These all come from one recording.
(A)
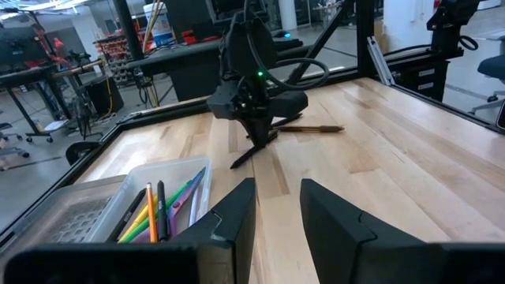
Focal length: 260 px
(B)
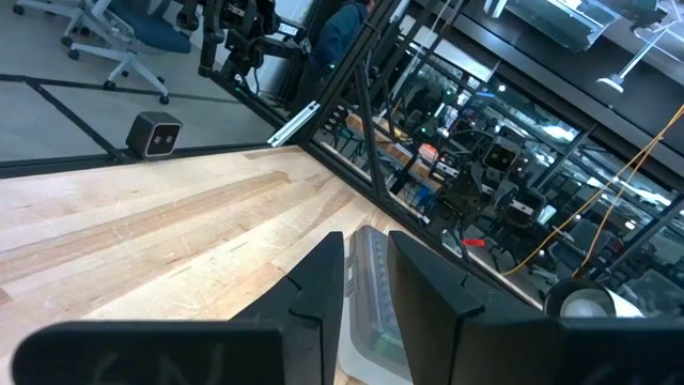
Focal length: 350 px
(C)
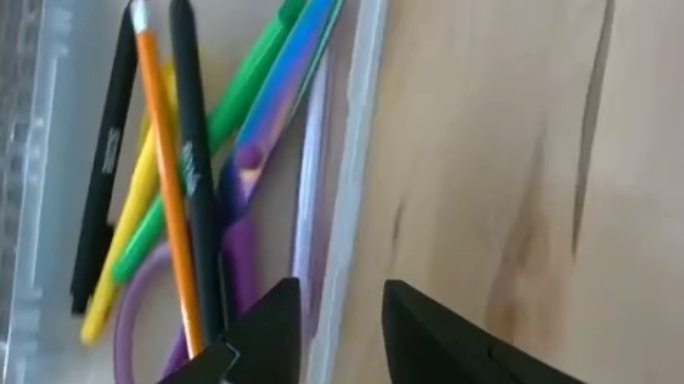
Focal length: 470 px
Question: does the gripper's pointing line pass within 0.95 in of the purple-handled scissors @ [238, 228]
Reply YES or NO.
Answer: NO

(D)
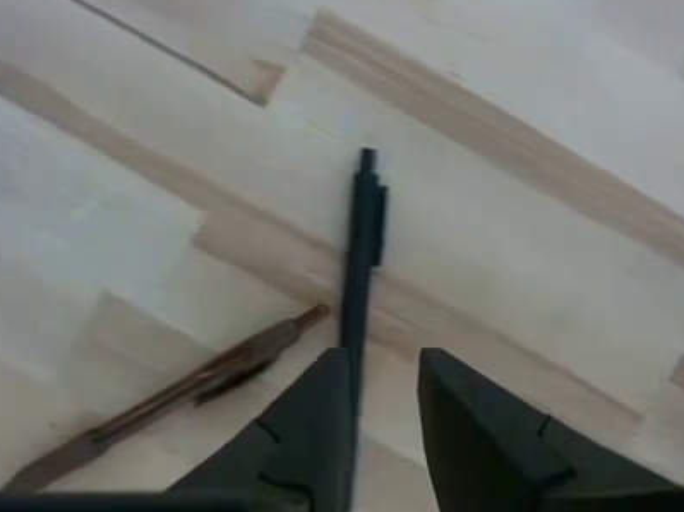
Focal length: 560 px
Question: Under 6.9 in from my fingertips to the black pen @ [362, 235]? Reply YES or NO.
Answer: YES

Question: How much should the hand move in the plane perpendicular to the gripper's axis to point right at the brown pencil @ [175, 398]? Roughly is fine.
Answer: 3 in to the left / 2 in down

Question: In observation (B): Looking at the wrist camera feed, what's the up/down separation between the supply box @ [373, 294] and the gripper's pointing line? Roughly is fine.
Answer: 6 in down

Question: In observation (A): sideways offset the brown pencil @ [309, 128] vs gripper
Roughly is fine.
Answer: 4 in to the right

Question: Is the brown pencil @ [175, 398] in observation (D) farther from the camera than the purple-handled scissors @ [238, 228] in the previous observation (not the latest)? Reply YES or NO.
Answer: YES

